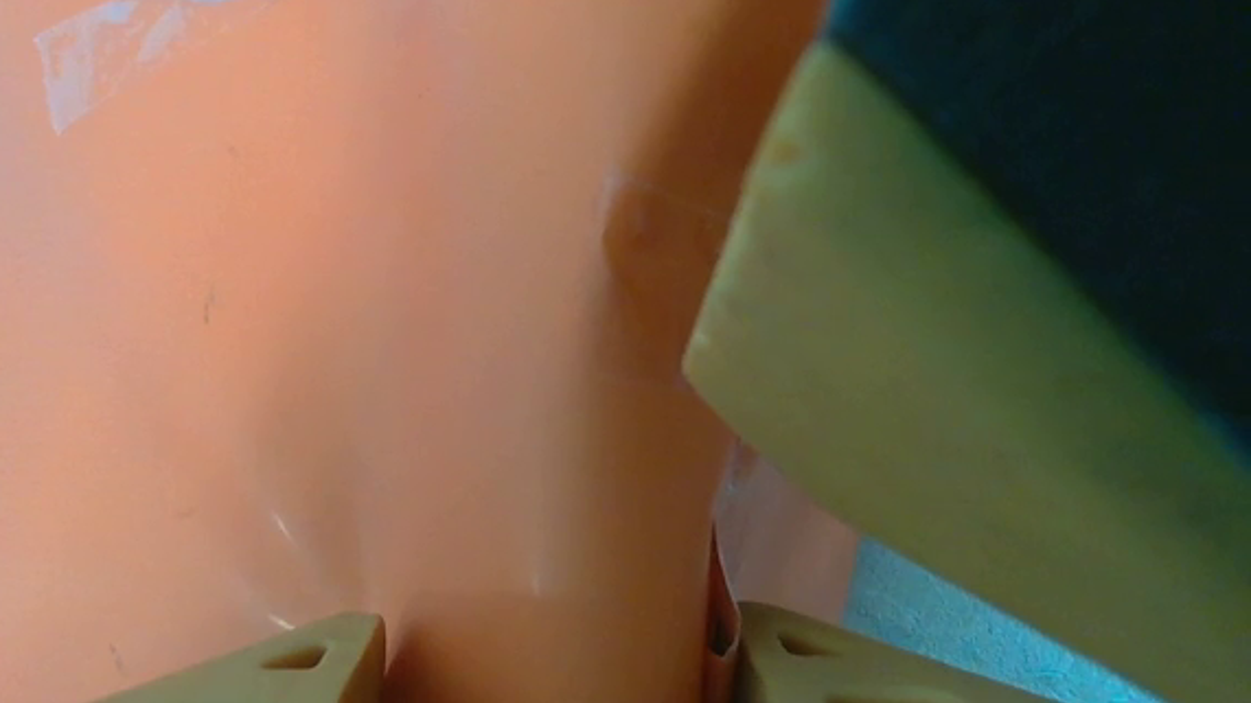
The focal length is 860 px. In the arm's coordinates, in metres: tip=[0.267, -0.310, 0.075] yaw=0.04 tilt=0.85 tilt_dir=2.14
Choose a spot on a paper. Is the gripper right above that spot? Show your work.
Paper: pixel (356, 252)
Spot straight below the gripper: (548, 645)
Offset right in the image ~ -0.018 m
Offset up in the image ~ 0.044 m
Image right, in the arm's axes = (cos(yaw), sin(yaw)) = (cos(0.04), sin(0.04)) = (0.999, 0.040)
Image up, in the arm's axes = (-sin(yaw), cos(yaw)) = (-0.040, 0.999)
Move = offset right * image right + offset up * image up = -0.018 * (0.999, 0.040) + 0.044 * (-0.040, 0.999) = (-0.020, 0.043) m
New position = tip + move = (0.267, -0.310) + (-0.020, 0.043) = (0.247, -0.267) m
Distance to move = sqrt((-0.020)**2 + 0.043**2) = 0.047 m
Lined up (within 0.02 m)? 0.047 >= 0.02, so no
